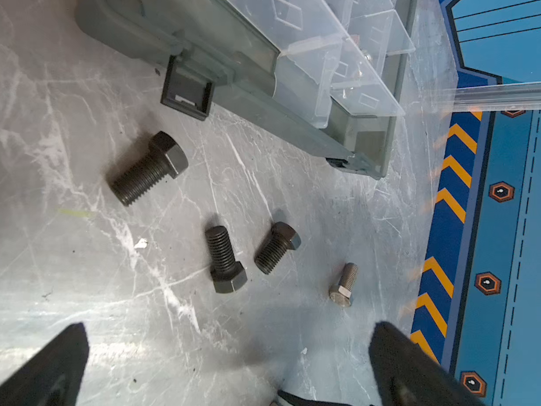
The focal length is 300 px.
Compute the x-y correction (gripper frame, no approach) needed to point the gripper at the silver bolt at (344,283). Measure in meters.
0.139 m to the right / 0.184 m down
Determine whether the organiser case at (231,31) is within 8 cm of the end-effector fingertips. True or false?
false
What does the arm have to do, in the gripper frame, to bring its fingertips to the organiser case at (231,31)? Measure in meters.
0.003 m to the right / 0.077 m up / 0.164 m forward
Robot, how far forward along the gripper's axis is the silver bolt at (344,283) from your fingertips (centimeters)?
19.8 cm
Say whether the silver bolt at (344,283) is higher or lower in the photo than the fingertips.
higher
